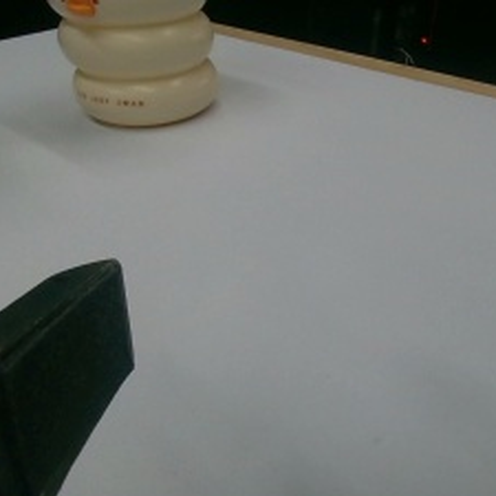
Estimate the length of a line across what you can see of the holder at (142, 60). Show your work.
True span: about 9.3 cm
Opposite edges: (71, 63), (212, 63)
Span in pixels = 212 - 71 = 141 px
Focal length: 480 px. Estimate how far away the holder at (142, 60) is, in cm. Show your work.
Depth = focal length * true span / span in pixels = 480 * 9.3 / 141 = 31.7 cm
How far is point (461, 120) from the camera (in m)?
0.357
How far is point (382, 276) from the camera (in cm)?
21.2
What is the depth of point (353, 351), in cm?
17.8
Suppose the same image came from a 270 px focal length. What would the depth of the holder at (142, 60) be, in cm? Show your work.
Depth = focal length * true span / span in pixels = 270 * 9.3 / 141 = 17.8 cm
